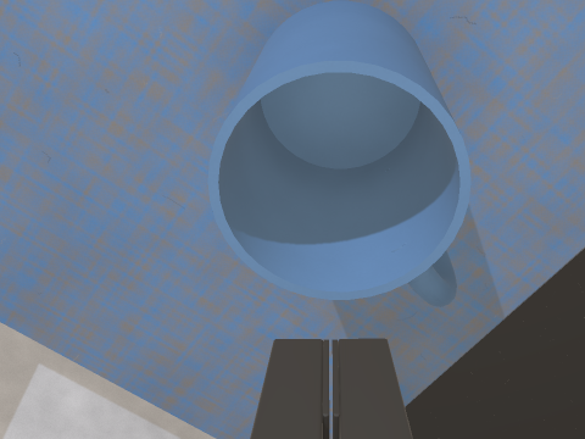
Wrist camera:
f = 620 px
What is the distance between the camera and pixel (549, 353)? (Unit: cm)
142.8 cm.
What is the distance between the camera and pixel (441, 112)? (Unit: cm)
16.1 cm.
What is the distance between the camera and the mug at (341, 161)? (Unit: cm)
27.4 cm.
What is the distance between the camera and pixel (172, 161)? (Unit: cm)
28.5 cm.
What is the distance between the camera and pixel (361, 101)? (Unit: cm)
26.1 cm.
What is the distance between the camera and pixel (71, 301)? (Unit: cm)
32.6 cm.
